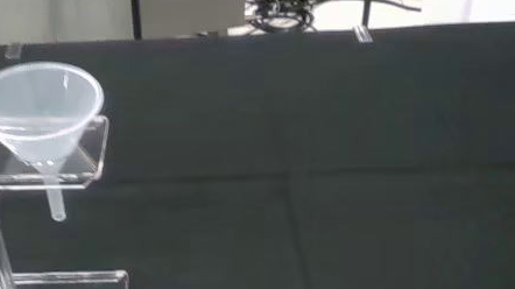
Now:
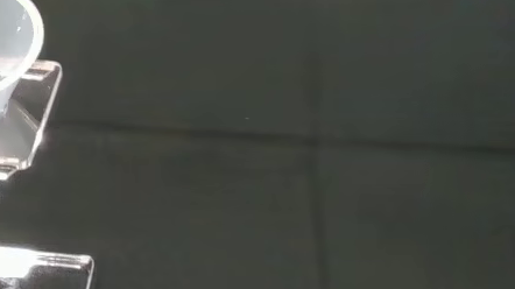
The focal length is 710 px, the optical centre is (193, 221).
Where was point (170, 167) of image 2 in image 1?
[175, 205]
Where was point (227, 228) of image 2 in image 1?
[225, 243]
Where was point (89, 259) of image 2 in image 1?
[124, 273]
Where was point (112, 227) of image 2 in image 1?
[137, 251]
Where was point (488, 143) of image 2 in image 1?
[416, 166]
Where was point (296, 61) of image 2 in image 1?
[261, 121]
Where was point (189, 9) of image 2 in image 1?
[172, 93]
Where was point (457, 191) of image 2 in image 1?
[396, 201]
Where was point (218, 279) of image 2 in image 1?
[224, 278]
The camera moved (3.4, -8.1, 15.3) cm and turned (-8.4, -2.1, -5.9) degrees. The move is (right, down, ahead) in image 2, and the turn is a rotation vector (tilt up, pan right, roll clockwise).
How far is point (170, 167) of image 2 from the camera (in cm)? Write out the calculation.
Match in image 1: (175, 205)
Lens distortion: small
Without the rotation = (175, 205) rotated by (8.4, 2.1, 5.9) degrees = (208, 99)
Disparity in y = 99 - 167 = -68 px
Pixels from centre = 99 - 221 = -122 px
Depth = (focal length × move down - pixels from centre × move ahead) / disparity = (710 × (-8.1) - (-122) × 15.3) / (-68) = (-5751 - (-1866.6)) / (-68) = -3884.4 / (-68) = 57.1 cm
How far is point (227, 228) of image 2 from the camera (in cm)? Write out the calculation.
Match in image 1: (225, 243)
Lens distortion: small
Without the rotation = (225, 243) rotated by (8.4, 2.1, 5.9) degrees = (254, 143)
Disparity in y = 143 - 228 = -85 px
Pixels from centre = 143 - 221 = -78 px
Depth = (focal length × move down - pixels from centre × move ahead) / disparity = (710 × (-8.1) - (-78) × 15.3) / (-85) = (-5751 - (-1193.4)) / (-85) = -4557.6 / (-85) = 53.6 cm
